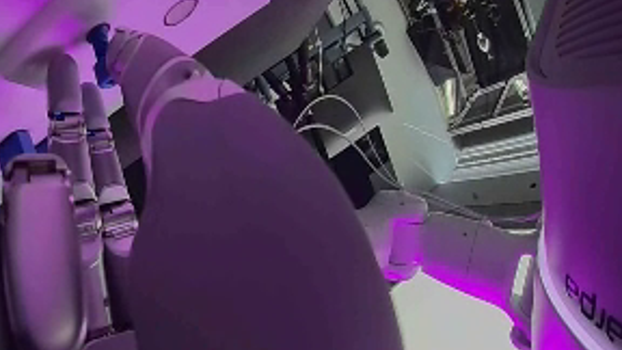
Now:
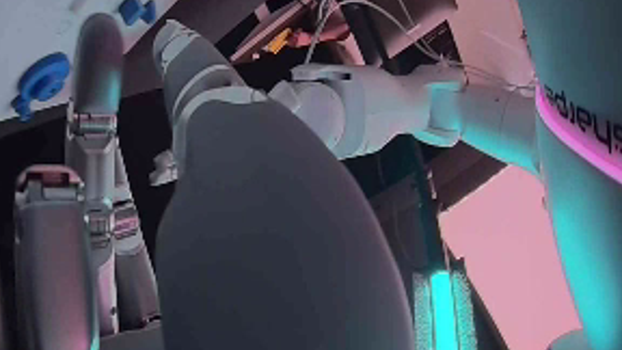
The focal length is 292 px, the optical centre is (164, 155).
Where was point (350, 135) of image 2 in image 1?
hidden
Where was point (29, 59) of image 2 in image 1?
out of view
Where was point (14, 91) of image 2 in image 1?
out of view
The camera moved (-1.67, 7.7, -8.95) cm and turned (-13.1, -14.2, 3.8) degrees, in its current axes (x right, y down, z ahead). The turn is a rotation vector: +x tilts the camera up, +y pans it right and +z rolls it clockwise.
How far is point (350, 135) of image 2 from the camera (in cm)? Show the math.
Same point in image 1: hidden, so can't triangulate
Depth by eye ≈ 36.3 cm
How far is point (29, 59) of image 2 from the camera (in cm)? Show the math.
Same point in image 1: out of view, so can't triangulate
Depth by eye ≈ 24.9 cm
